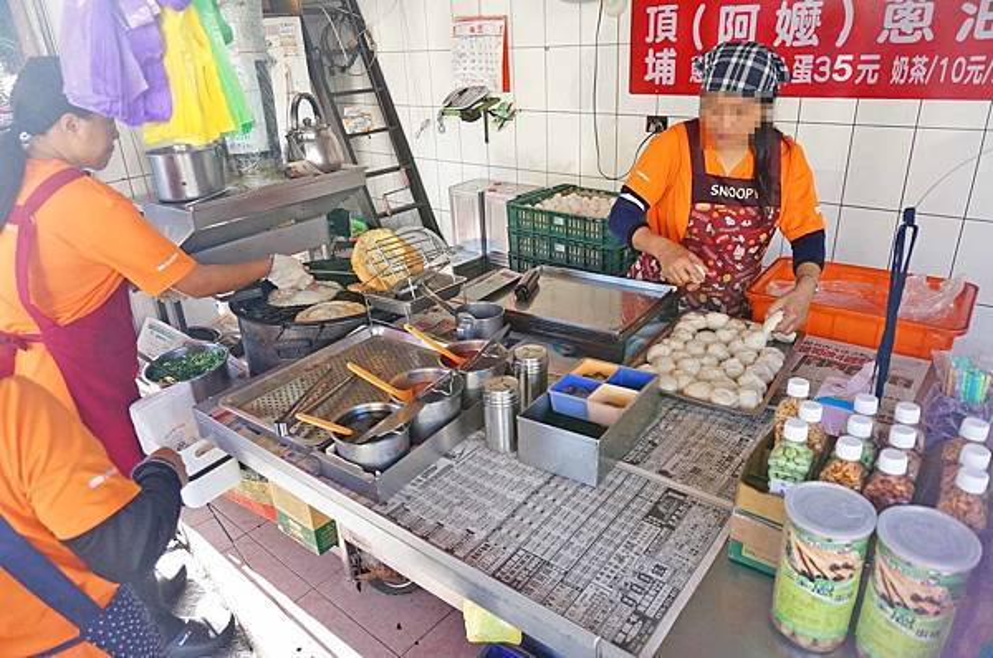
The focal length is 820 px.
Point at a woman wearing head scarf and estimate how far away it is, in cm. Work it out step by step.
Location: (724, 194)
Opposite edges: (720, 309), (733, 45)
Apparent size = √((733 − 720)² + (309 − 45)²) = 264 px
Physical size ≈ 72.3 cm
Depth = focal length × physical size / apparent size = 820 × 72.3 / 264 = 224.6 cm
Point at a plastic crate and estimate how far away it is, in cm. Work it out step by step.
Location: (868, 321)
Opposite edges: (748, 290), (967, 331)
Apparent size = √((967 − 748)² + (331 − 290)²) = 223 px
Physical size ≈ 53.8 cm
Depth = focal length × physical size / apparent size = 820 × 53.8 / 223 = 197.8 cm
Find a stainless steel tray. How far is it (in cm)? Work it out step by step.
Location: (333, 366)
Opposite edges: (237, 415), (419, 344)
Apparent size = √((419 − 237)² + (415 − 344)²) = 195 px
Physical size ≈ 47.1 cm
Depth = focal length × physical size / apparent size = 820 × 47.1 / 195 = 198.1 cm
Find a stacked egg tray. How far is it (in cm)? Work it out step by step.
Location: (563, 235)
Opposite edges: (507, 217), (633, 258)
Apparent size = √((633 − 507)² + (258 − 217)²) = 133 px
Physical size ≈ 45.1 cm
Depth = focal length × physical size / apparent size = 820 × 45.1 / 133 = 278.1 cm
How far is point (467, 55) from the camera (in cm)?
378.6
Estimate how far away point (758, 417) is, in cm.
173.6
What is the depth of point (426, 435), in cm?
167.1
